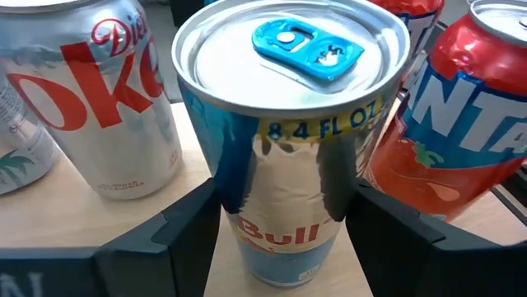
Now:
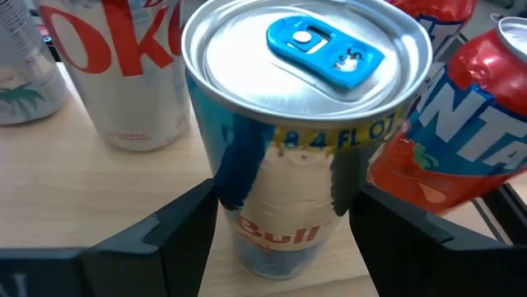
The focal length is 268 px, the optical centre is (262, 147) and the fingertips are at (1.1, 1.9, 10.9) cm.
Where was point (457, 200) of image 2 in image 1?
[472, 194]
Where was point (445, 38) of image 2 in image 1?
[422, 31]
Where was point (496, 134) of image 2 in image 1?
[496, 118]
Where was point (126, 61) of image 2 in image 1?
[102, 112]
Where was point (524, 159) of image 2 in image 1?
out of view
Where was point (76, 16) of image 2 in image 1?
[44, 78]
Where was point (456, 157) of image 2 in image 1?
[460, 149]
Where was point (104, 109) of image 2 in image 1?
[91, 163]
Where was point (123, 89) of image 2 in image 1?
[107, 140]
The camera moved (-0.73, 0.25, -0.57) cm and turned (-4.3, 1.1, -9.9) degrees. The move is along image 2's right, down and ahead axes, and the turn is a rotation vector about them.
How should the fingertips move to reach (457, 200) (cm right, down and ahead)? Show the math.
In image 1: (472, 194)
Lens distortion: small
Corrected for the turn = (472, 194) rotated by (4.3, -1.1, 9.9) degrees = (452, 207)
Disparity in y = 207 - 200 = 7 px, too small to triangulate
Depth by eye: about 15.4 cm
Right of the camera: about 11.4 cm
Down from the camera: about 3.1 cm
Offset = (right, down, depth) - fingertips = (11.4, 3.1, 15.4) - (1.1, 1.9, 10.9) = (10.3, 1.2, 4.5) cm
Between the fingers? no
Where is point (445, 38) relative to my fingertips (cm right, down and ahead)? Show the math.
In image 1: (422, 31)
Lens distortion: small
Corrected for the turn = (422, 31) rotated by (4.3, -1.1, 9.9) degrees = (440, 38)
Disparity in x = 440 - 445 = -5 px, too small to triangulate
Depth by eye: about 16.0 cm
Right of the camera: about 11.1 cm
Down from the camera: about -6.6 cm
Offset = (right, down, depth) - fingertips = (11.1, -6.6, 16.0) - (1.1, 1.9, 10.9) = (10.0, -8.5, 5.1) cm
Between the fingers? no
